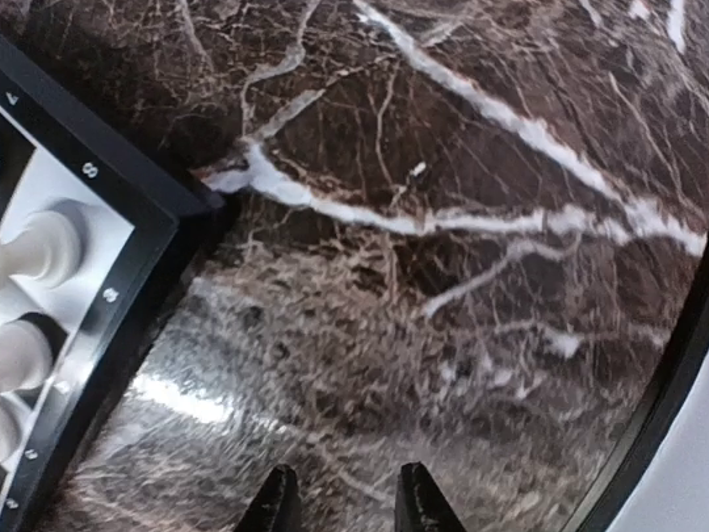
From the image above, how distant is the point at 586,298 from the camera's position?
10.7 cm

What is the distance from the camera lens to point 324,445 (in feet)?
0.38

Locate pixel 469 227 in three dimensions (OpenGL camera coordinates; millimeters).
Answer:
(27, 9, -104)

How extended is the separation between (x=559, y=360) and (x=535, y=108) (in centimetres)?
6.5

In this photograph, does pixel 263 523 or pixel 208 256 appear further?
pixel 208 256

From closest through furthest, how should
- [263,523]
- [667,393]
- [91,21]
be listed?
[263,523] → [91,21] → [667,393]

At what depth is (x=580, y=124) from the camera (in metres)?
0.10

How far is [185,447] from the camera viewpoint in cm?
11.6

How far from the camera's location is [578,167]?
0.10 metres

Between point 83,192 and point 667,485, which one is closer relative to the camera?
point 83,192

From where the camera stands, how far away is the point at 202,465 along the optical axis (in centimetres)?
11.8

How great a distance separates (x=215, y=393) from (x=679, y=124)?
5.77 inches

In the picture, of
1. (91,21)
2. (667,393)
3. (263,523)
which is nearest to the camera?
(263,523)

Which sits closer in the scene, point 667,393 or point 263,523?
point 263,523

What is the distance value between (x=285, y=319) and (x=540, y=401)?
0.07 meters

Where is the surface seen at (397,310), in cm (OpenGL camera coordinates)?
(1.0, -1.1, -10.8)

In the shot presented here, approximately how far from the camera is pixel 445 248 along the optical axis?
0.344 feet

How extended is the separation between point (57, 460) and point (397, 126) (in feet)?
0.42

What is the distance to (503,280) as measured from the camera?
106 mm

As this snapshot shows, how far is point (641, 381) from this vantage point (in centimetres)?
11.3

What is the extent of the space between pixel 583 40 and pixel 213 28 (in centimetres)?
9.2

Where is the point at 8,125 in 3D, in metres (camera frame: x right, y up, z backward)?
(-0.082, 0.033, -0.082)

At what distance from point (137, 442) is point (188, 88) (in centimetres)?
10.0
